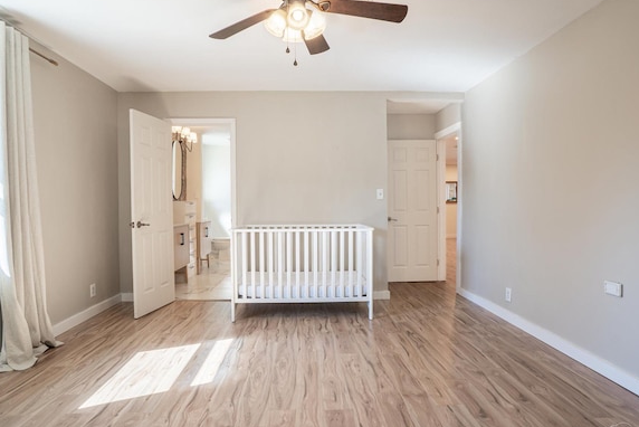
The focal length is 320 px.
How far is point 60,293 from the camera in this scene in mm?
2678

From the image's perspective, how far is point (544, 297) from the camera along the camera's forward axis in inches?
101

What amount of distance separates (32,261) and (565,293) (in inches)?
152

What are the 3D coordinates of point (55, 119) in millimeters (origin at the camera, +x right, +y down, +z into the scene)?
(-2241, -798, 2660)

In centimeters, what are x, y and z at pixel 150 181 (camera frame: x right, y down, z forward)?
(-175, -33, 325)

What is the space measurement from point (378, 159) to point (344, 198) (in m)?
0.60

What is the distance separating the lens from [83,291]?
296cm

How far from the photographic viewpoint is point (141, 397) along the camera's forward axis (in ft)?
5.69

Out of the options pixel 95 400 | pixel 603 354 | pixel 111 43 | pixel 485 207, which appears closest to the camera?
pixel 95 400

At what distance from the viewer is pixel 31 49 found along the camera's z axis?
240 centimetres

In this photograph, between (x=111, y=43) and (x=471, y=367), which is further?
(x=111, y=43)

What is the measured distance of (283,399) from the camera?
1.72 m

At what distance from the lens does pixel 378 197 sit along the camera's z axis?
12.2ft

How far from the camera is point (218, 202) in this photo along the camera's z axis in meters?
7.52

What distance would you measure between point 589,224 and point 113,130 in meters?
4.45

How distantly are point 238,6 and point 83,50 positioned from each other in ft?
5.12

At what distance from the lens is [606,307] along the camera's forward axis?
205cm

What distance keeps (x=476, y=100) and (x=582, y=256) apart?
2022mm

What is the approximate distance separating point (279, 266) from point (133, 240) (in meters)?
1.41

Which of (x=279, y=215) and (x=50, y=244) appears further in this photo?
(x=279, y=215)

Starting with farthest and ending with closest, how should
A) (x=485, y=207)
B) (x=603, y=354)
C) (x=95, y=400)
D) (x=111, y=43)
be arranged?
(x=485, y=207) → (x=111, y=43) → (x=603, y=354) → (x=95, y=400)

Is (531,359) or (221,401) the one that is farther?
(531,359)

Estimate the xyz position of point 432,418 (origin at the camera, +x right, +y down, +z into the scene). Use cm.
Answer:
(57, 103, 157)
